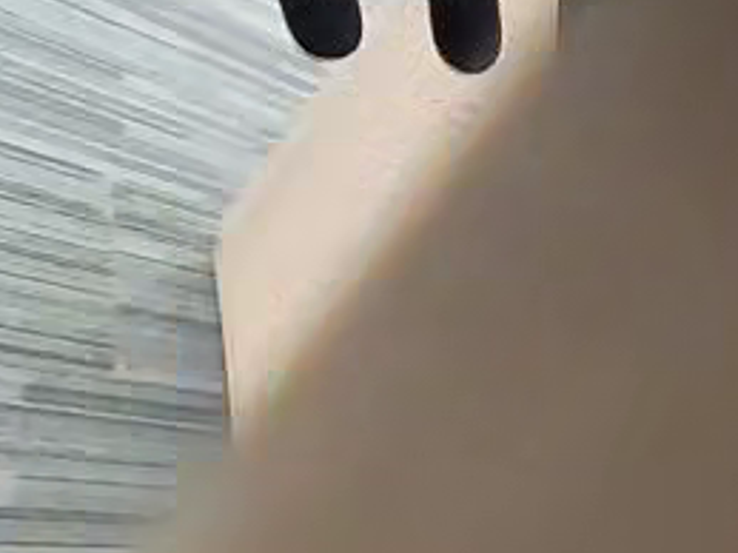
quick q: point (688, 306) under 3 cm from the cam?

no

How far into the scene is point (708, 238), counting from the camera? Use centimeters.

That's 5.7 cm.

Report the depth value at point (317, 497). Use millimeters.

It's about 79 mm away.

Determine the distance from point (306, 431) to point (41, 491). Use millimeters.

Around 789 mm.

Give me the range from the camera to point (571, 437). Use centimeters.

Maybe 6.1 cm.

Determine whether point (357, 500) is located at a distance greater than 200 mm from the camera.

no

